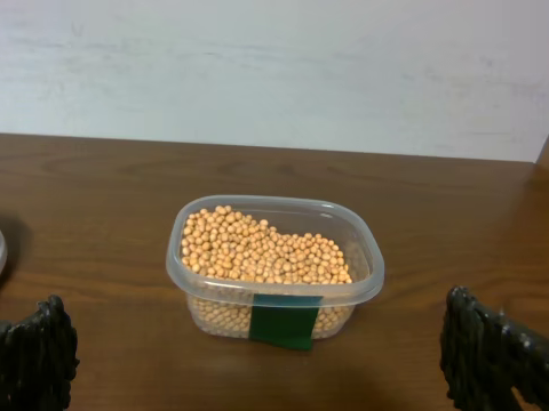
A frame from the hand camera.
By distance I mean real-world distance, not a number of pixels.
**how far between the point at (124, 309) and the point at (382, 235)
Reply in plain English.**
They're about 29.1 cm apart.

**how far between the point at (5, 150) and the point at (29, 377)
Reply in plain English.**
They're about 58.1 cm apart.

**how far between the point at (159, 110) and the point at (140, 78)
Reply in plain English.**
They're about 5.5 cm apart.

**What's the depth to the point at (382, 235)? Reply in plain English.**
I'd say 44.0 cm.

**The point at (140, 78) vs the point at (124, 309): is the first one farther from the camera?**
yes

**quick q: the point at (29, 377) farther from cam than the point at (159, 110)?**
no

